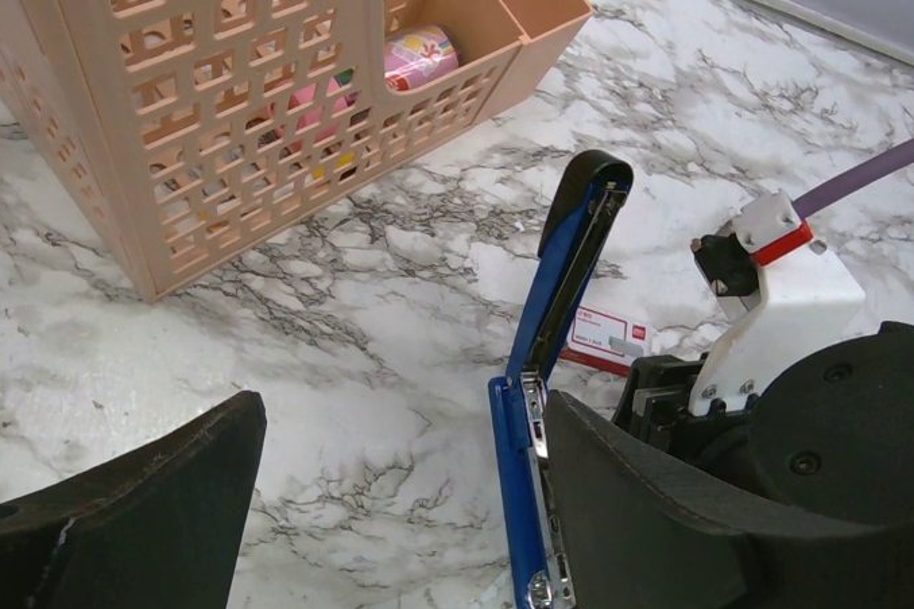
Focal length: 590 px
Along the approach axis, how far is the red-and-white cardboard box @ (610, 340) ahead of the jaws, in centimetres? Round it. 17 centimetres
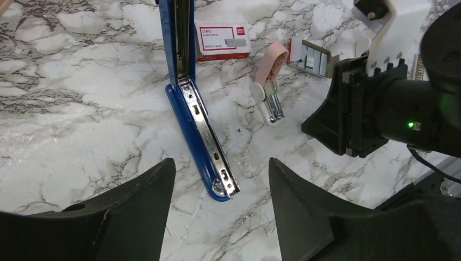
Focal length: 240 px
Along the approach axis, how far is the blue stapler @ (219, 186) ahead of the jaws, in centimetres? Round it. 5 centimetres
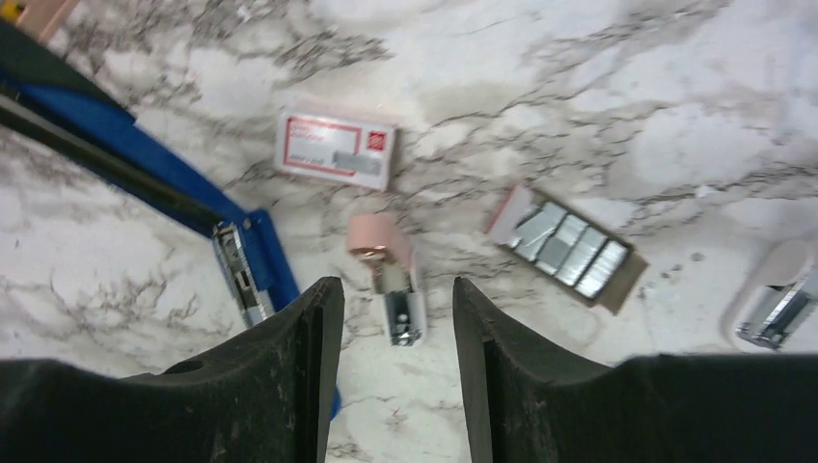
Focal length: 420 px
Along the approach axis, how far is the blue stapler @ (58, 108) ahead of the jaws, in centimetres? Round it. 6 centimetres
